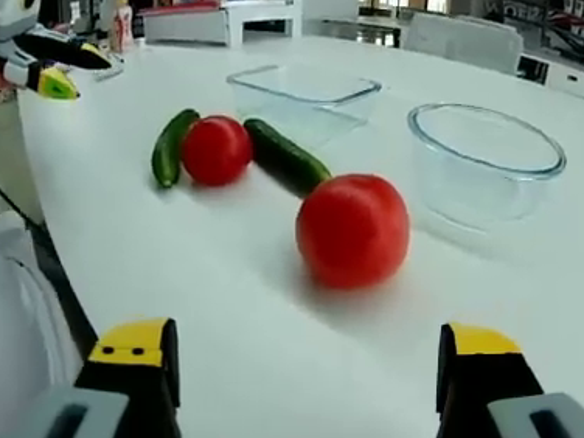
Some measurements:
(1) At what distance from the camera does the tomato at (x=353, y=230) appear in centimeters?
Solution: 18.1
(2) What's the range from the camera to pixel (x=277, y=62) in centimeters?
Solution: 77.4
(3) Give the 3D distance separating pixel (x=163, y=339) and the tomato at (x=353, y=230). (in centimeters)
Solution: 12.0
